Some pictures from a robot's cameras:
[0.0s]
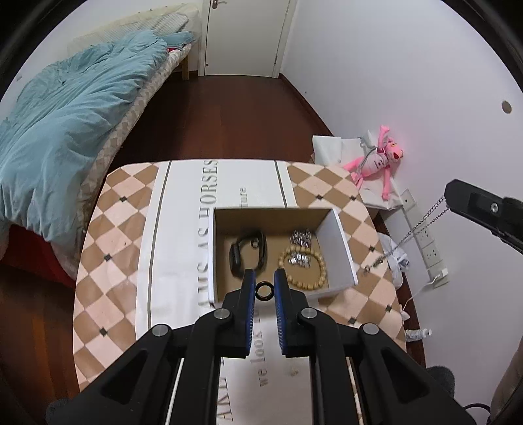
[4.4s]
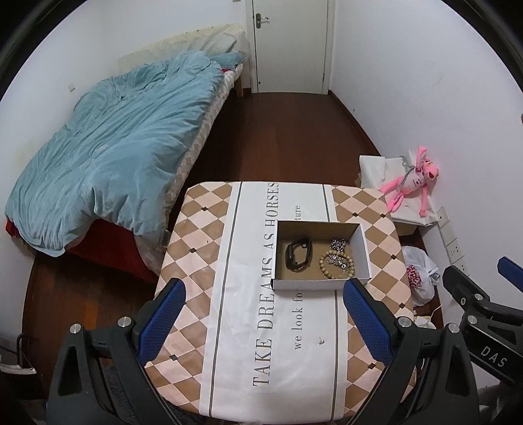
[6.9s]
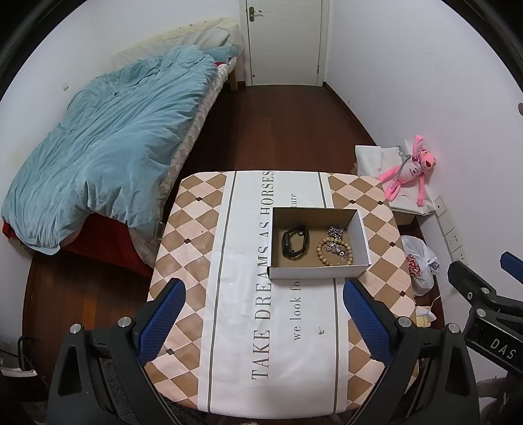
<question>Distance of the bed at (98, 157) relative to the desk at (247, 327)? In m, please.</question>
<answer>0.540 metres</answer>
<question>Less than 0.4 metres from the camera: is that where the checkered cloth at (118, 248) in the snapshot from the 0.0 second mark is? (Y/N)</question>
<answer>Y</answer>
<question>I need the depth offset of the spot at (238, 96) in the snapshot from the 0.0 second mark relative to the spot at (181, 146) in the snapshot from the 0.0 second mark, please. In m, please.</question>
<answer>0.459 metres</answer>
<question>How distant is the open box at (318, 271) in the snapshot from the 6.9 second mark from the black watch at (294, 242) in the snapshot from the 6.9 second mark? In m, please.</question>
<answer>0.101 metres</answer>
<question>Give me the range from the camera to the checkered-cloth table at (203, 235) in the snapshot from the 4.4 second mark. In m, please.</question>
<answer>0.457 metres</answer>
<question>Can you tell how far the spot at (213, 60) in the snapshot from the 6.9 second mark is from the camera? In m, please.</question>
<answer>1.032 metres</answer>
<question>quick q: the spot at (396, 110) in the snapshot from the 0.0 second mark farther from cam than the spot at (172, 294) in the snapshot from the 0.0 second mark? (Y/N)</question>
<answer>Y</answer>
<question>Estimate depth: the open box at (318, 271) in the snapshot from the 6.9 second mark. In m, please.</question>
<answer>0.329 metres</answer>
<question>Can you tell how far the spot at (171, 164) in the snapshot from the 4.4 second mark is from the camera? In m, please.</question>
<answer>0.535 metres</answer>
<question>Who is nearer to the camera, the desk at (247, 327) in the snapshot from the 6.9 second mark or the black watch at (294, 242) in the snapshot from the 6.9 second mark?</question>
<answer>the desk</answer>
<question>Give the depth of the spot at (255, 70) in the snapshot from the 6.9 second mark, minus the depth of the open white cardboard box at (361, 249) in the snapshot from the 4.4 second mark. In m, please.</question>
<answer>1.473 metres</answer>
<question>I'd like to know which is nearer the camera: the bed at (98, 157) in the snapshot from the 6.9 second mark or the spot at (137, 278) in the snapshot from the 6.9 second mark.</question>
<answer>the bed at (98, 157) in the snapshot from the 6.9 second mark</answer>
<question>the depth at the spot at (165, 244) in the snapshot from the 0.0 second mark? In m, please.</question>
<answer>0.288 metres</answer>
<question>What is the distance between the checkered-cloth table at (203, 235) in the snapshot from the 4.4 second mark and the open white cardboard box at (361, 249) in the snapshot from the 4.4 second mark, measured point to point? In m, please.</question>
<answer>0.350 metres</answer>
